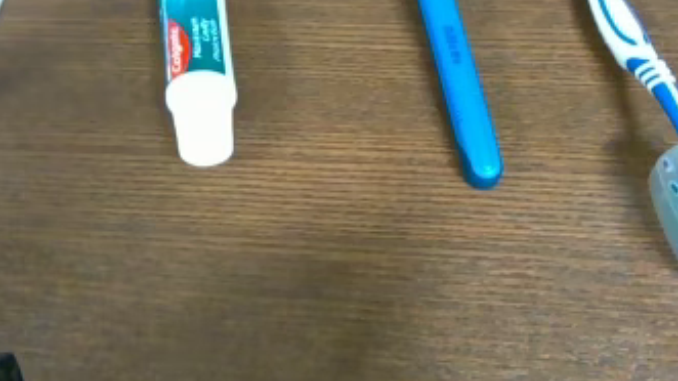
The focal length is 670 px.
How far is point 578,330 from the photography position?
18.4 centimetres

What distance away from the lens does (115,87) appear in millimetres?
229

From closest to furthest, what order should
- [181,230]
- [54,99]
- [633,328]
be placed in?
[633,328] < [181,230] < [54,99]

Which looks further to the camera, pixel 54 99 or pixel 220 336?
pixel 54 99

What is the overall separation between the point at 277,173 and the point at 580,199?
0.307 feet

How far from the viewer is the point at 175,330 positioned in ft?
0.63

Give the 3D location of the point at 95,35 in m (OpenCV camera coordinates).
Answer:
(-0.089, -0.056, 0.239)

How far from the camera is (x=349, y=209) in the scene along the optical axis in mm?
204

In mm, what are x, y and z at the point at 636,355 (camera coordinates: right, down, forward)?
(80, 44, 180)

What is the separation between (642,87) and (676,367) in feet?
0.30

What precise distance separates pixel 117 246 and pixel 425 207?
9.4cm

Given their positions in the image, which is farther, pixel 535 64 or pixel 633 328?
pixel 535 64

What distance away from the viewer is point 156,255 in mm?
201

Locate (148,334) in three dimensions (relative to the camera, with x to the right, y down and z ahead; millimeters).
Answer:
(-54, 40, 191)

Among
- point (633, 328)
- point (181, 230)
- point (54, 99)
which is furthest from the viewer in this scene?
point (54, 99)

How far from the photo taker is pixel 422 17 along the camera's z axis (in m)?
0.22

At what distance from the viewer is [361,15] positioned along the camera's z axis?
23.7 centimetres

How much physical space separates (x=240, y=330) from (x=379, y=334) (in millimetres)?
39

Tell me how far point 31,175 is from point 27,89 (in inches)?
1.38

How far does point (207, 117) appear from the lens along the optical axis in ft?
0.66

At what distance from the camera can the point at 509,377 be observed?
18.0cm

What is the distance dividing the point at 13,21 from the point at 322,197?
139 mm

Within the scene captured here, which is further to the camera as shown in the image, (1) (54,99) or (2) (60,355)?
(1) (54,99)
